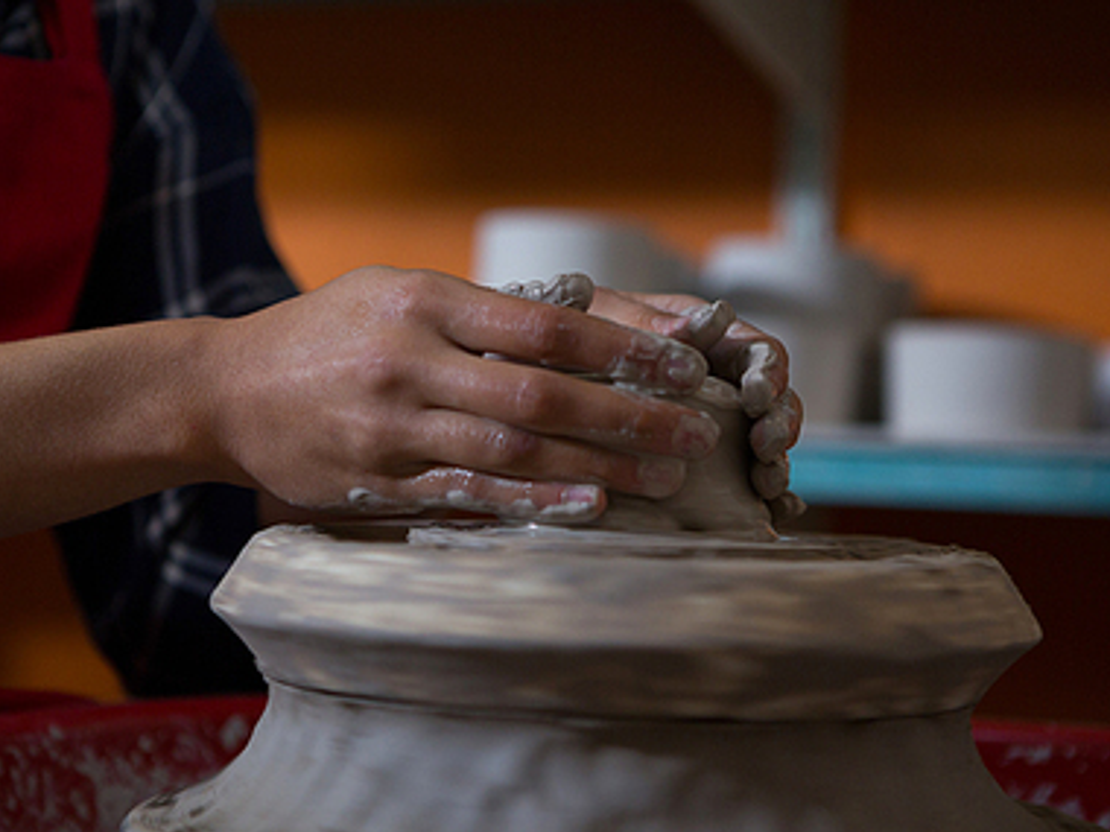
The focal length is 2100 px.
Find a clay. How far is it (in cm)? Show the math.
Location: (702, 480)
Endpoints: (652, 532), (749, 418)
Span in the image = √((749 − 652)² + (532 − 418)²) = 150 px
Physical span ≈ 4.8 cm
Depth = focal length × physical span / span in the image = 2100 × 4.8 / 150 = 67.2 cm
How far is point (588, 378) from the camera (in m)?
0.672
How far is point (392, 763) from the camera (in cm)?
61.6
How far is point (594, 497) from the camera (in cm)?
65.4
